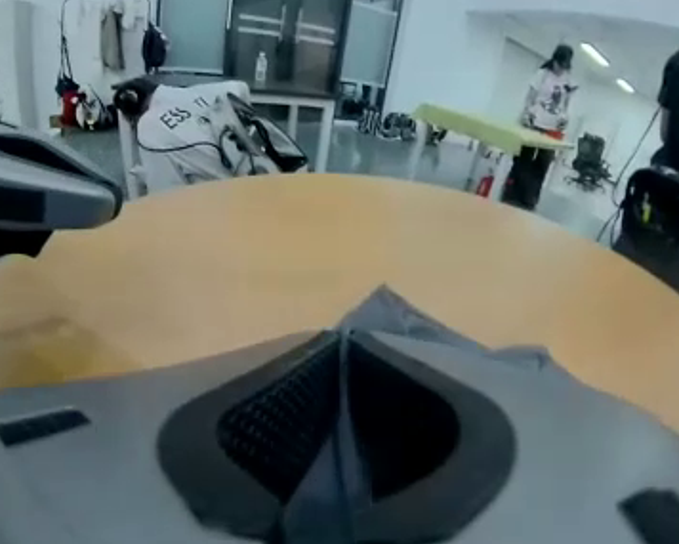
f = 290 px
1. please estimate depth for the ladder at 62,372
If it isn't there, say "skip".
skip
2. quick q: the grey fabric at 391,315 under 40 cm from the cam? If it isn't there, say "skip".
yes
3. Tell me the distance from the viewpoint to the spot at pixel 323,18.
301.9 cm
